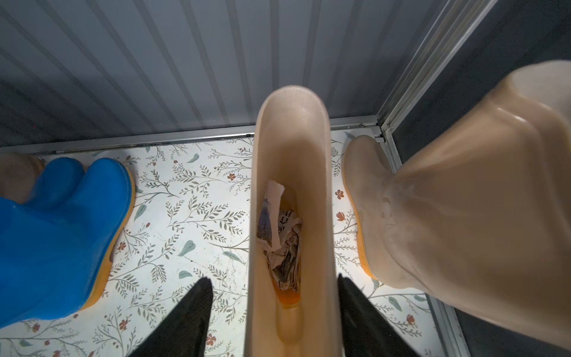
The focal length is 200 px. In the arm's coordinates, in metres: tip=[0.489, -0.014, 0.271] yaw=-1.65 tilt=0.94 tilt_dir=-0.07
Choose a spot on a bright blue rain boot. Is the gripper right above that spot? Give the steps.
Bright blue rain boot: at (56, 243)
Where the gripper would land: (279, 288)
Offset right in the picture ≈ -0.291 m
Offset up in the picture ≈ 0.044 m
Picture right, in the arm's axes = (cos(yaw), sin(yaw)) = (cos(-1.65), sin(-1.65)) = (-0.079, -0.997)
Picture up, in the arm's axes = (-sin(yaw), cos(yaw)) = (0.997, -0.079)
Move = offset right * picture right + offset up * picture up = -0.291 * (-0.079, -0.997) + 0.044 * (0.997, -0.079) = (0.067, 0.287) m
Goal = tip + move = (0.489, -0.014) + (0.067, 0.287) = (0.556, 0.273) m
Length of the move = sqrt(0.067^2 + 0.287^2) = 0.295 m
Lined up (within 0.02 m)? 0.295 >= 0.02, so no
